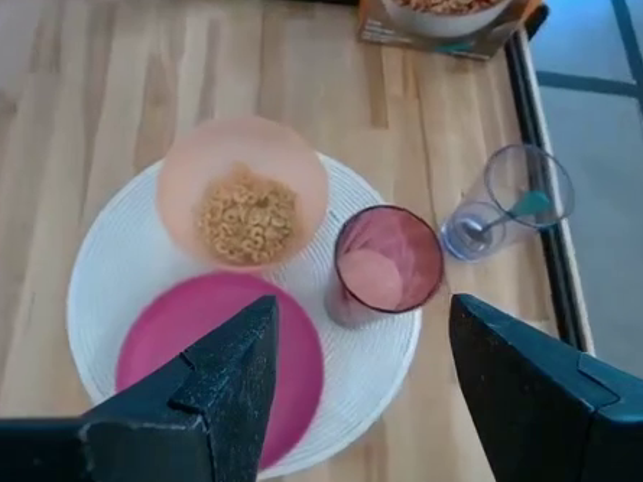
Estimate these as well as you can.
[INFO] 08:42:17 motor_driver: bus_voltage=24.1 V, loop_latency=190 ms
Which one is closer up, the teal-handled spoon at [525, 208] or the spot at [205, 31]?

the teal-handled spoon at [525, 208]

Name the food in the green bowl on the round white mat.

The bowl is peach-coloured, not green; it holds ring-shaped cereal.

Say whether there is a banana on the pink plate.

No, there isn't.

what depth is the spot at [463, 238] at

about 20.2 in

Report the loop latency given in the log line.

The loop latency is 190 ms.

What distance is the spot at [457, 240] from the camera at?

about 20.7 in

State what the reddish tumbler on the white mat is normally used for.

Holding drinks.

